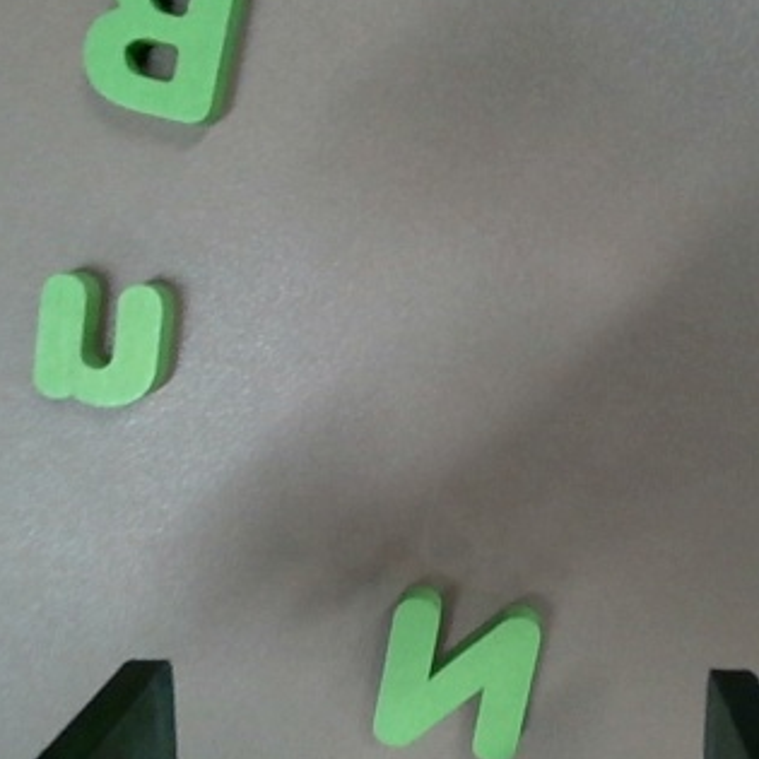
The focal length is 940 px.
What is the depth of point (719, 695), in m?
0.14
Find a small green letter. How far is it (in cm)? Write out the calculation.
Location: (71, 365)
Edge pixels: (40, 332), (172, 351)
Apparent span = √((172 − 40)² + (351 − 332)²) = 133 px
True span ≈ 2.4 cm
Distance from the camera = focal length × true span / apparent span = 940 × 2.4 / 133 = 17.0 cm
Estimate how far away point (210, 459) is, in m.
0.19
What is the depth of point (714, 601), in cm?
19.3
